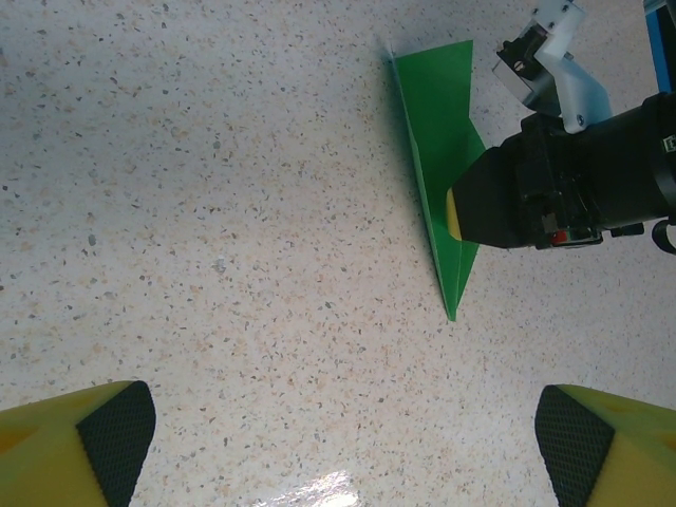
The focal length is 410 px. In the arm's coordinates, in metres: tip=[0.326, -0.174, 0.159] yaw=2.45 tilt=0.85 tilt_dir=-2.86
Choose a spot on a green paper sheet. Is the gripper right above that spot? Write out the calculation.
Green paper sheet: at (435, 76)
Spot straight below the gripper: (193, 363)
Gap right in the picture ≈ 0.148 m
Gap up in the picture ≈ 0.202 m
Picture right, in the arm's axes = (cos(yaw), sin(yaw)) = (cos(2.45), sin(2.45)) = (-0.770, 0.638)
Picture up, in the arm's axes = (-sin(yaw), cos(yaw)) = (-0.638, -0.770)
Move = gap right × picture right + gap up × picture up = 0.148 × (-0.770, 0.638) + 0.202 × (-0.638, -0.770) = (-0.243, -0.061) m
New position = tip + move = (0.326, -0.174) + (-0.243, -0.061) = (0.083, -0.235) m
Length of the move = √((-0.243)² + (-0.061)²) = 0.251 m
Lined up (within 0.02 m)? 0.251 ≥ 0.02, so no
